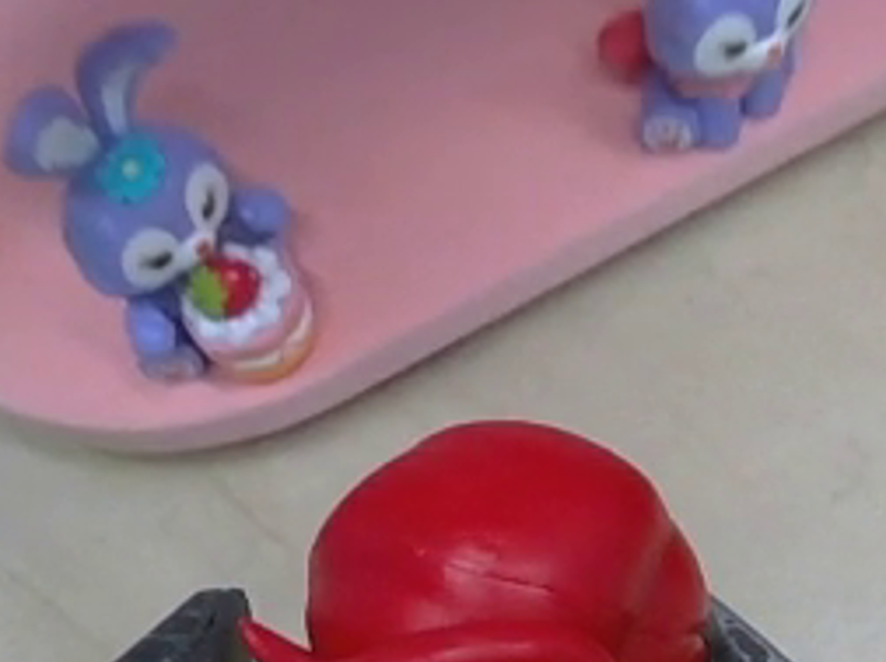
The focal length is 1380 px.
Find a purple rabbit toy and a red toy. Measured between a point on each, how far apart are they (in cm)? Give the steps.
Purple rabbit toy: pixel (176, 239), depth ≈ 27.4 cm
Red toy: pixel (509, 600), depth ≈ 10.2 cm
Offset across the image ≈ 8.2 cm
Depth offset = 27.4 − 10.2 = 17.2 cm
Straight-line distance = √(offset across the image² + depth offset²) = √(8.2² + 17.2²) = 19.1 cm
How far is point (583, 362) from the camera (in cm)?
32.8
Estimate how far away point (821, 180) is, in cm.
33.5
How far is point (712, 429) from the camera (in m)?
0.32
